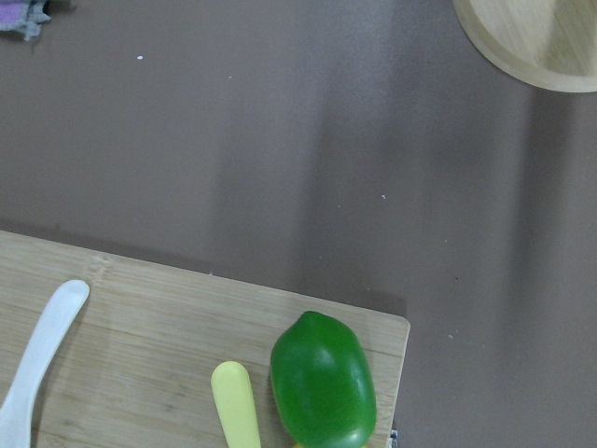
**depth of the spot at pixel (x=104, y=358)
Use a full sentence.**
The range from the camera to the spot at pixel (x=104, y=358) is 25.4 centimeters.

**how far the spot at pixel (x=340, y=174) from the spot at pixel (x=506, y=387)
Use a full sentence.**
The distance from the spot at pixel (x=340, y=174) to the spot at pixel (x=506, y=387) is 16.0 centimeters.

**Work out how far the spot at pixel (x=404, y=425) is from the camera's viewpoint. Use a full sentence.**
From the look of it, the spot at pixel (x=404, y=425) is 25.5 centimeters from the camera.

